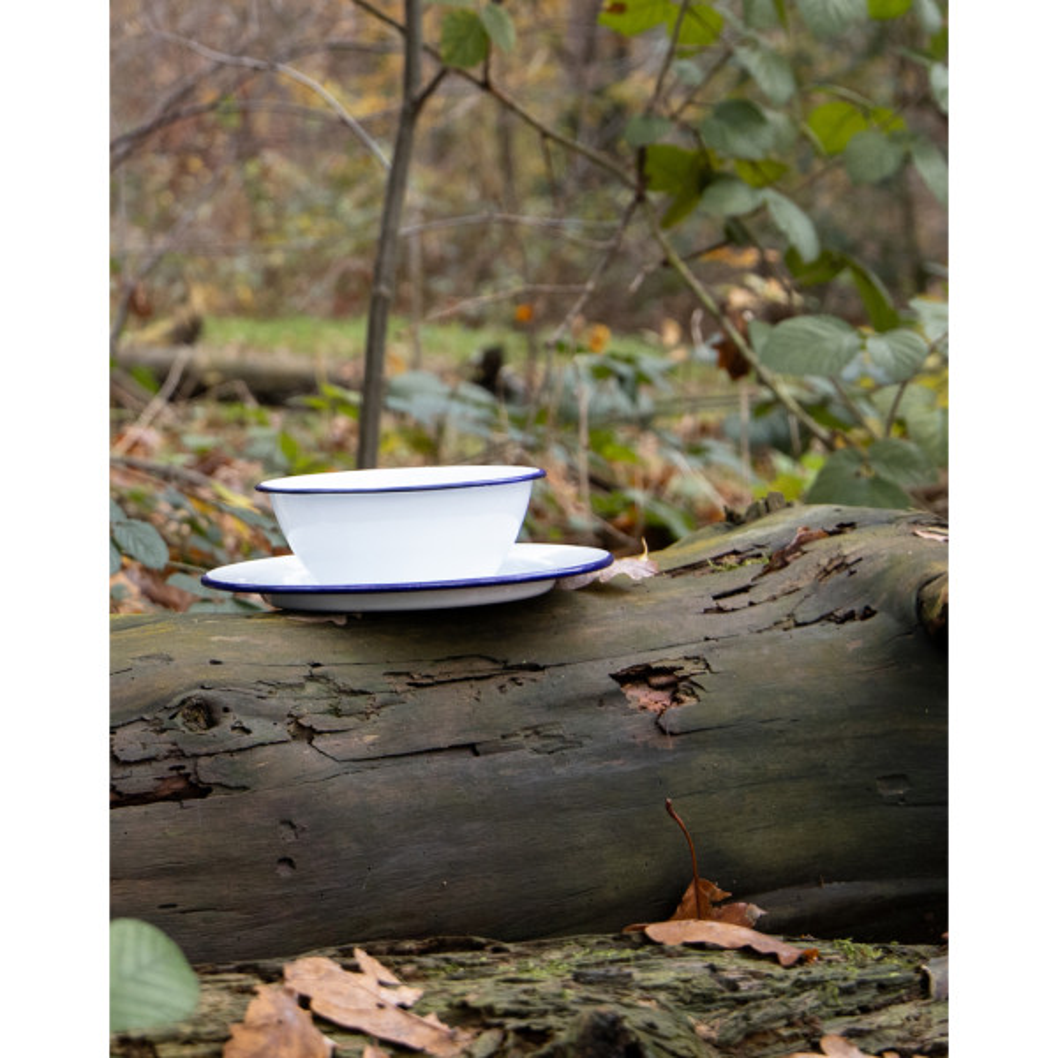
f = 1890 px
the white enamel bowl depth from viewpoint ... 100.5 cm
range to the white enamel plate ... 101.0 cm
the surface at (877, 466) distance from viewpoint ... 149.0 cm
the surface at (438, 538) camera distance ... 101.0 cm
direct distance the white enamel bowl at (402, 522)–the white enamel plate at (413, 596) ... 4.0 cm
